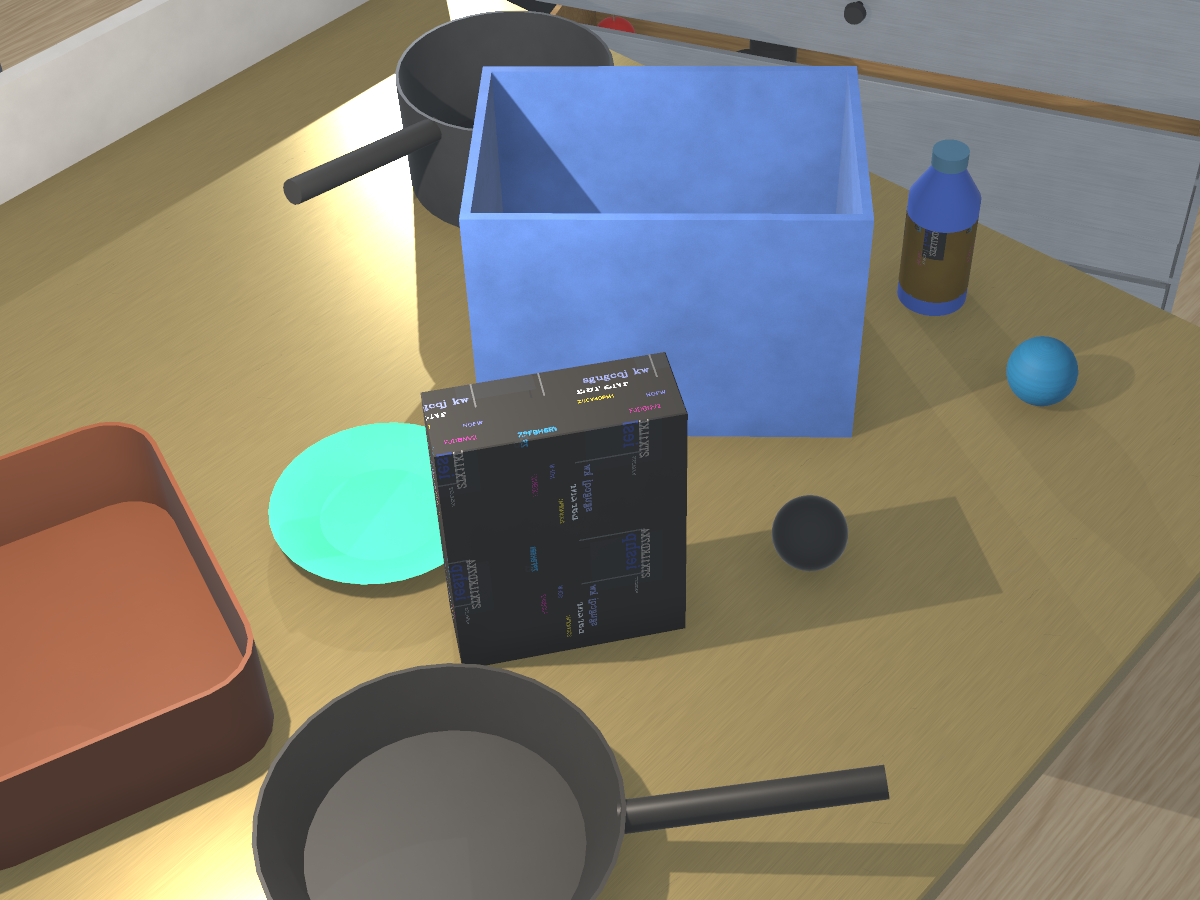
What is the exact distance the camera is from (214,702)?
115.6cm

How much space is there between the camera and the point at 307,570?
1.311 meters

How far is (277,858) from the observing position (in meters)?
1.128

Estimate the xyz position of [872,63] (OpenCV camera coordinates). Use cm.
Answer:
(37.8, -53.6, 244.1)

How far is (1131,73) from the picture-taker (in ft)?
6.889

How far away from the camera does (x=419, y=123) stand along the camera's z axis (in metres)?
1.545

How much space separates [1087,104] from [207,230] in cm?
127.9

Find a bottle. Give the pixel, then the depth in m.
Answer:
[939, 233], 1.459 m

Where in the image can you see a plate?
(360, 506)

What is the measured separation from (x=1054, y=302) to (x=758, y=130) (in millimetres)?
310

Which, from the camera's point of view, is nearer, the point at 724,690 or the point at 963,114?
the point at 724,690

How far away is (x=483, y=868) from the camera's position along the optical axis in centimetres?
114.5

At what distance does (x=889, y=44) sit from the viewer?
2.193 meters

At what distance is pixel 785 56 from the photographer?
239.3cm

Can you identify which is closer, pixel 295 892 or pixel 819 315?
pixel 295 892

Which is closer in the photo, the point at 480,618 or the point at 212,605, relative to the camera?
the point at 480,618

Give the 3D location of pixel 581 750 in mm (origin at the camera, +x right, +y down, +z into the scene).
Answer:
(-12, 201, 1180)

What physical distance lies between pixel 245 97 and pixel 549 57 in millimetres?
325

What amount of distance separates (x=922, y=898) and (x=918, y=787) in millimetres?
83
